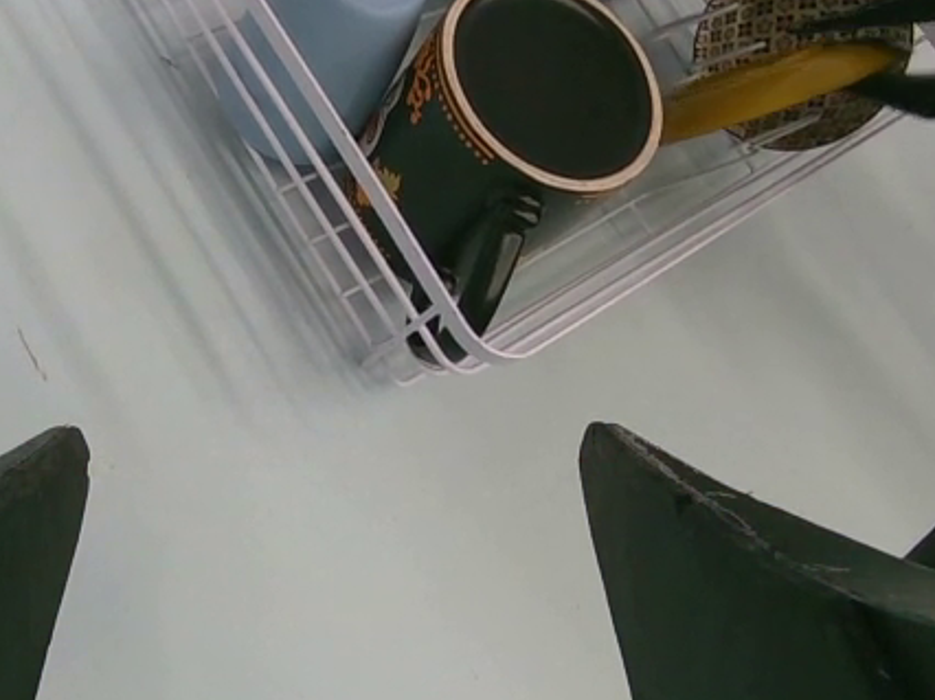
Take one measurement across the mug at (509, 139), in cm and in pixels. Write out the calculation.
Physical size: about 7.9 cm
Edges: (419, 50), (561, 190)
Size in pixels = sqrt((561 - 419)^2 + (190 - 50)^2) = 199 px
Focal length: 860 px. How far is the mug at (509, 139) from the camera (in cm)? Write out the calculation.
Depth = focal length * physical size / size in pixels = 860 * 7.9 / 199 = 34.1 cm
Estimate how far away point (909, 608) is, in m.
0.068
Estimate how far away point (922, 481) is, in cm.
53.5
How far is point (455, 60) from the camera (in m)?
0.327
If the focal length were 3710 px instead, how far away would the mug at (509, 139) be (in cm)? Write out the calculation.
Depth = focal length * physical size / size in pixels = 3710 * 7.9 / 199 = 147.3 cm
